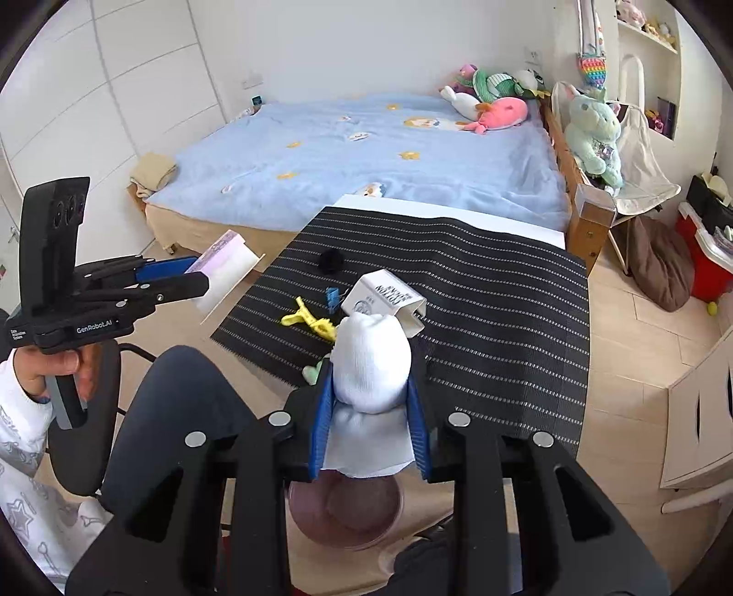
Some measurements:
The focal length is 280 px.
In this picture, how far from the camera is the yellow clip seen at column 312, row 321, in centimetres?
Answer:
30.2 centimeters
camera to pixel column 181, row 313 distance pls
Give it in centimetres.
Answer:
109.9 centimeters
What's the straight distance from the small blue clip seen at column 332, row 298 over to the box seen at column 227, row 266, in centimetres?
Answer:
14.0 centimeters
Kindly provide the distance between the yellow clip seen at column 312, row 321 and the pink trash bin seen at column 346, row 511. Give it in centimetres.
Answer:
51.2 centimeters
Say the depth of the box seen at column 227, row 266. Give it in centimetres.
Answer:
18.9 centimeters
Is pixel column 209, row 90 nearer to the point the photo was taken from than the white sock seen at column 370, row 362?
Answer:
nope
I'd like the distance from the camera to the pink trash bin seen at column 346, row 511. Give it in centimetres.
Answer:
51.1 centimeters
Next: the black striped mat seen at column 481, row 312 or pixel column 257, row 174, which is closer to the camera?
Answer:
the black striped mat seen at column 481, row 312
